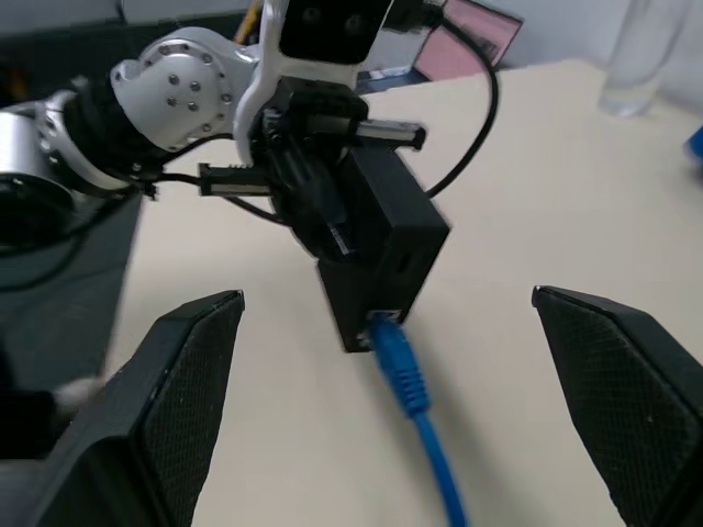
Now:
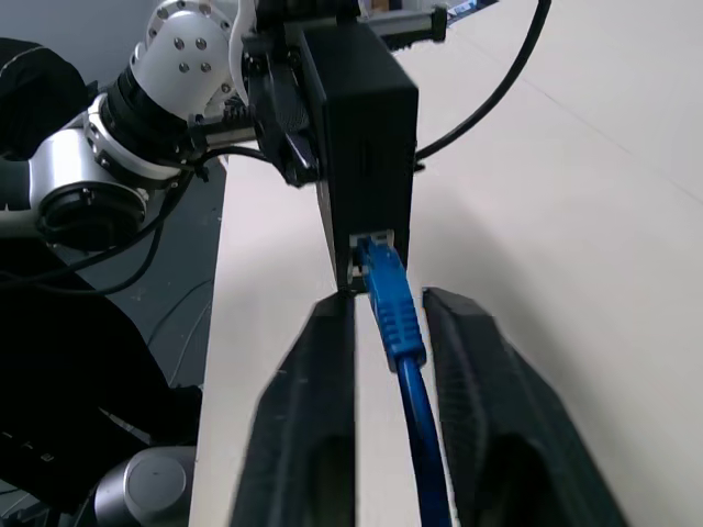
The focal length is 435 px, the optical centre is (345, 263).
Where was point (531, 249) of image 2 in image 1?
[432, 324]
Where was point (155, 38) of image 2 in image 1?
[149, 68]
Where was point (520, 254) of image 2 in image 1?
[423, 326]
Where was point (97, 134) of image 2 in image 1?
[53, 131]
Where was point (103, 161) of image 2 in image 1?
[52, 159]
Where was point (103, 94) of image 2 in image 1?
[68, 94]
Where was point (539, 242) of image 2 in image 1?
[440, 319]
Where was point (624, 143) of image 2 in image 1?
[514, 249]
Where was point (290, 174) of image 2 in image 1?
moved
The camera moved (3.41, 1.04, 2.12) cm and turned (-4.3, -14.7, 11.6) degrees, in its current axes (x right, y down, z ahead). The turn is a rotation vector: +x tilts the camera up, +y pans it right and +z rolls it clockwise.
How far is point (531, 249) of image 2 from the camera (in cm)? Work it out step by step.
Same point in image 1: (432, 324)
Lens distortion: small
With the camera's turn undone = (432, 324) rotated by (4.3, 14.7, -11.6) degrees = (564, 263)
Parallax in x = 564 − 531 = 33 px
Pixels from centre = 564 − 345 = 219 px
Depth = (focal length × move right − pixels from centre × move ahead) / parallax = (435 × 3.41 − 219 × 2.12) / 33 = (1483.35 − 464.28) / 33 = 1019.07 / 33 = 30.9 cm
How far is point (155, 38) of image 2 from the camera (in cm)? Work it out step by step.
Same point in image 1: (149, 68)
Lens distortion: small
With the camera's turn undone = (149, 68) rotated by (4.3, 14.7, -11.6) degrees = (232, 77)
Parallax in x = 232 − 155 = 77 px
Pixels from centre = 232 − 345 = -113 px
Depth = (focal length × move right − pixels from centre × move ahead) / parallax = (435 × 3.41 − (-113) × 2.12) / 77 = (1483.35 − (-239.56)) / 77 = 1722.91 / 77 = 22.4 cm
